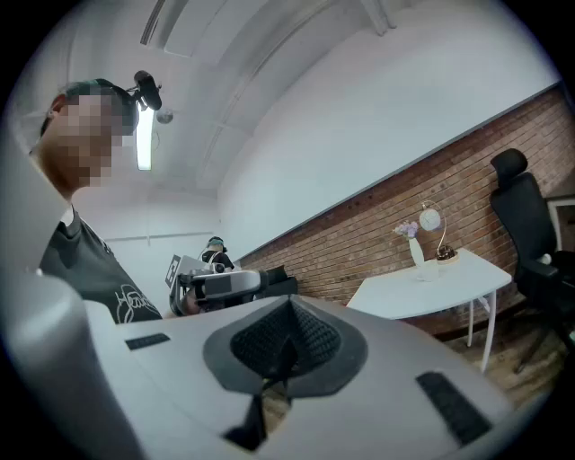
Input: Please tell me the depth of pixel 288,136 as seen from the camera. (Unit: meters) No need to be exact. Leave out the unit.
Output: 1.36
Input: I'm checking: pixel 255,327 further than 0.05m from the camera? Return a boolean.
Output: True
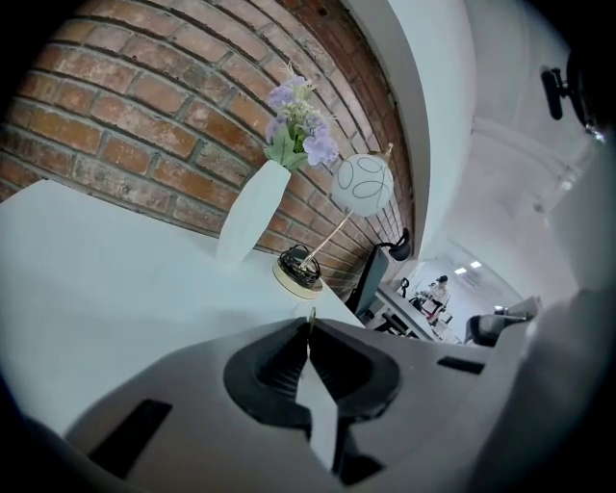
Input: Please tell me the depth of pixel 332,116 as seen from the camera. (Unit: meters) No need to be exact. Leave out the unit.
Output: 0.31
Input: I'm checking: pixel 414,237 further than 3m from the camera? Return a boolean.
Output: False
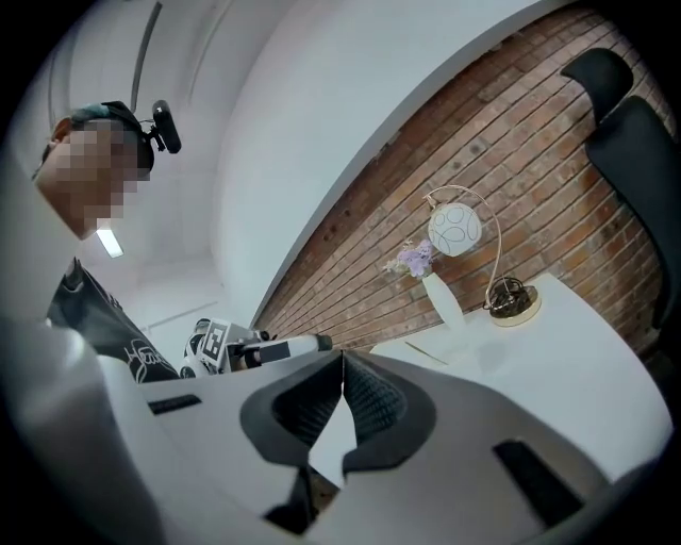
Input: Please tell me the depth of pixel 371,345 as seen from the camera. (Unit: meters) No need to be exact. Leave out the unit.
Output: 0.85
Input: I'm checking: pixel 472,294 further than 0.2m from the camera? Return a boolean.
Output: True
